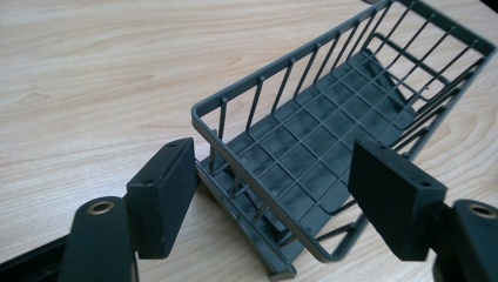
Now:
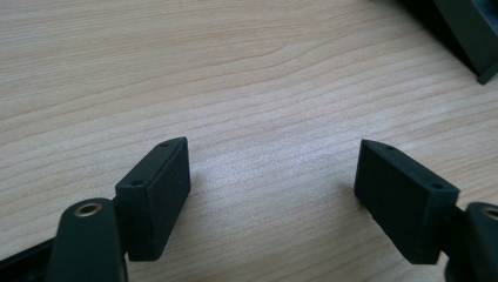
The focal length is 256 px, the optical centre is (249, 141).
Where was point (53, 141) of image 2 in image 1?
out of view
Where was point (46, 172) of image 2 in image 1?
out of view
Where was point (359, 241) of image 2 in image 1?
out of view
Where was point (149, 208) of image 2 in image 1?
on the gripper
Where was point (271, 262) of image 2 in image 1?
out of view
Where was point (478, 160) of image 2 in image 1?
out of view
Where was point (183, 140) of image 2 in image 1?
on the gripper
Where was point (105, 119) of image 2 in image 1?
out of view
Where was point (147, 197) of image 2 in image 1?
on the gripper
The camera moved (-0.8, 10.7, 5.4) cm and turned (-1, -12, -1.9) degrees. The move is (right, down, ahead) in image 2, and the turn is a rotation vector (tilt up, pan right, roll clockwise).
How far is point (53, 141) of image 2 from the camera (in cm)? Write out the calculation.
In image 1: out of view, so can't triangulate
Estimated depth ≈ 11.9 cm
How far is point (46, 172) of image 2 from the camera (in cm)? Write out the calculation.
In image 1: out of view, so can't triangulate
Estimated depth ≈ 11.2 cm
